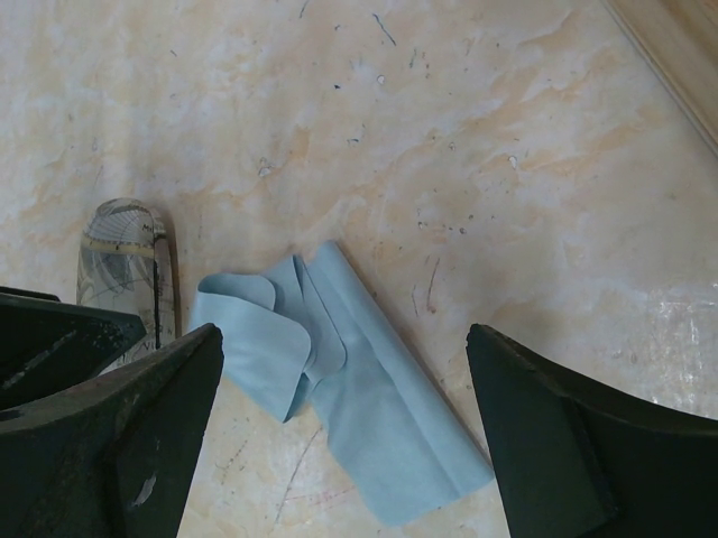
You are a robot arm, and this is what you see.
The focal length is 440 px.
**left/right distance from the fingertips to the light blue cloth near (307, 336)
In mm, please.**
left: 22 mm

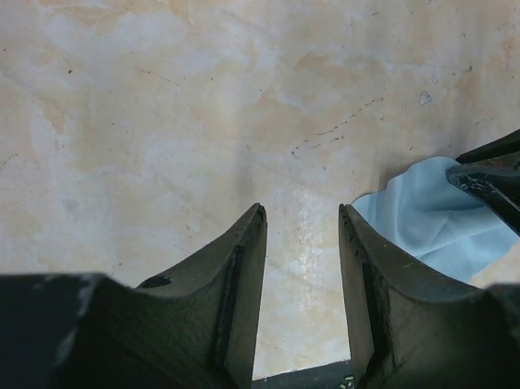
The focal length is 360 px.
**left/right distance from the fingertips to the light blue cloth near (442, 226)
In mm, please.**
right: 84 mm

